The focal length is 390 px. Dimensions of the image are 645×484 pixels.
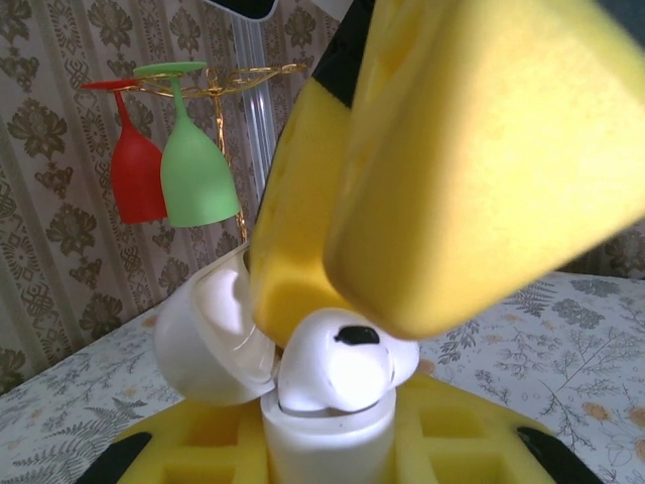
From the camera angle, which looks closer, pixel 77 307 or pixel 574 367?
pixel 574 367

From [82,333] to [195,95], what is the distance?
37.4 cm

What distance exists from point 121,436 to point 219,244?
75.9 centimetres

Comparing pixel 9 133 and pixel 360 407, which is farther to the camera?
pixel 9 133

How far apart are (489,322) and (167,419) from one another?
514 millimetres

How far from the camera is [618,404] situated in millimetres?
364

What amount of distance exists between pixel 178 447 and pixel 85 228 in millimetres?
595

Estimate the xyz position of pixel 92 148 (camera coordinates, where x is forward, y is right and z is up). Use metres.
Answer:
(0.556, -0.334, 0.134)

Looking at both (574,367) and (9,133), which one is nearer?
(574,367)

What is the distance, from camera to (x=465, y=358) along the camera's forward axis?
45.0 cm

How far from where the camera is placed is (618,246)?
62.1 cm

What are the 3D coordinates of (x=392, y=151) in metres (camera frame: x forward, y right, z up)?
(0.039, 0.007, 0.009)

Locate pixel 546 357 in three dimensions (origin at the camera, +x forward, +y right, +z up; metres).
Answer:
(0.436, 0.247, -0.128)

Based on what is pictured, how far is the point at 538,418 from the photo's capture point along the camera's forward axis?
0.36m

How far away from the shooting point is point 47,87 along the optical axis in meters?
0.50

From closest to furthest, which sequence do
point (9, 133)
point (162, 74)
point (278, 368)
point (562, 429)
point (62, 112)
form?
point (278, 368) < point (562, 429) < point (162, 74) < point (9, 133) < point (62, 112)

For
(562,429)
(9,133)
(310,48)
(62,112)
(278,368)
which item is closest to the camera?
(278,368)

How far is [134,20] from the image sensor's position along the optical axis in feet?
1.96

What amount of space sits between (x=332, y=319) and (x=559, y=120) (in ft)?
0.12

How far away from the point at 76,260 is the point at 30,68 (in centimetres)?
25.1

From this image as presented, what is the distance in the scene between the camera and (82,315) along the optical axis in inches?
22.03

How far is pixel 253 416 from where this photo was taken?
6.4cm

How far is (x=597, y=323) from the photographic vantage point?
1.590 feet
